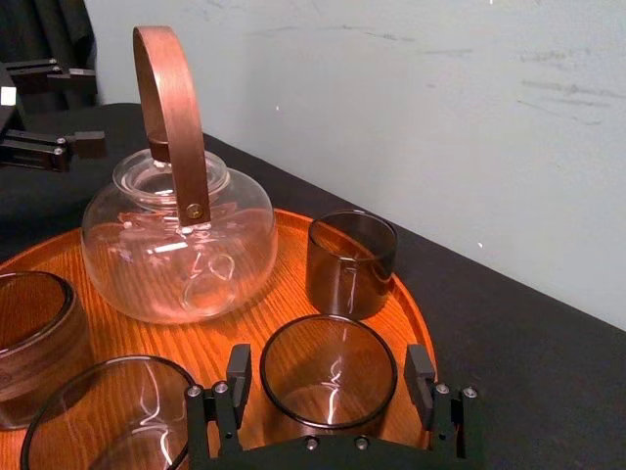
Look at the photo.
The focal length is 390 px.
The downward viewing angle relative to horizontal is 33°.
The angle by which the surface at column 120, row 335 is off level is 1°.
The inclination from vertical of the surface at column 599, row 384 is 90°.
